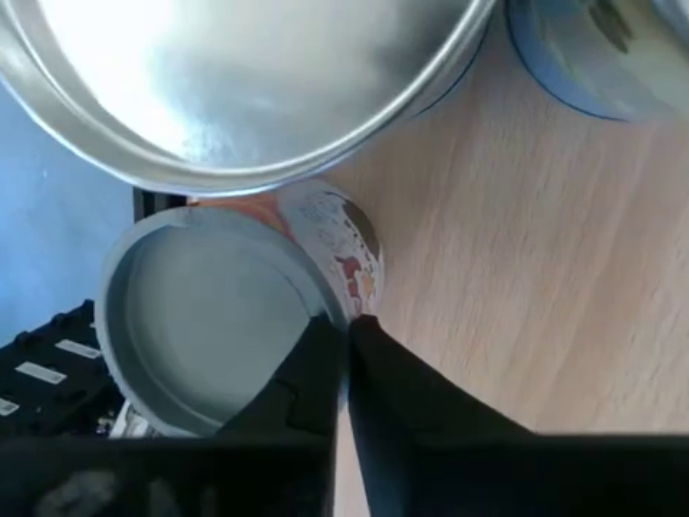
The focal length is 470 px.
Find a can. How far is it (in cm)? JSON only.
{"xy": [227, 267], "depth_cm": 11.2}
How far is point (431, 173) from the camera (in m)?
0.14
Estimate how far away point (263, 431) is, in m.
0.06
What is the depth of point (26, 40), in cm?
5.7
